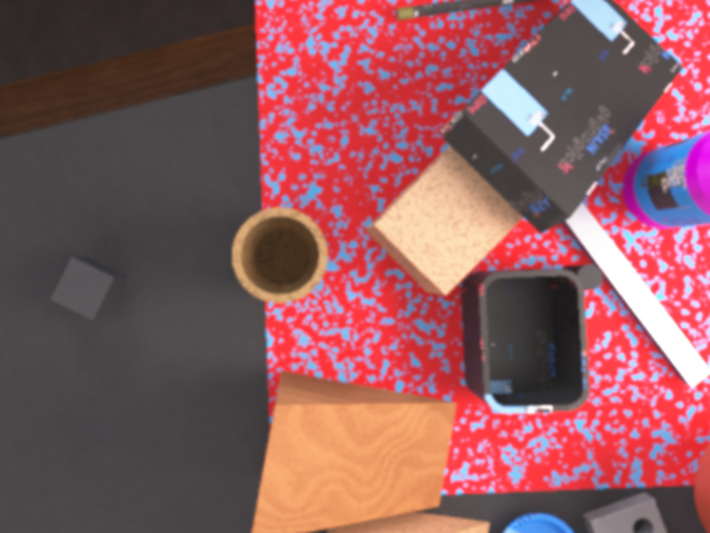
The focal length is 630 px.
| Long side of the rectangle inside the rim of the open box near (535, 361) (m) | 0.079 |
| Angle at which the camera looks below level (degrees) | 85 |
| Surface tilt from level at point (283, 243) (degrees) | 0 |
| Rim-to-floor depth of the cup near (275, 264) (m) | 0.070 |
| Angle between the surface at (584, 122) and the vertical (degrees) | 66 |
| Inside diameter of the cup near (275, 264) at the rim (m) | 0.045 |
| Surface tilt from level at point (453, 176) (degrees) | 0 |
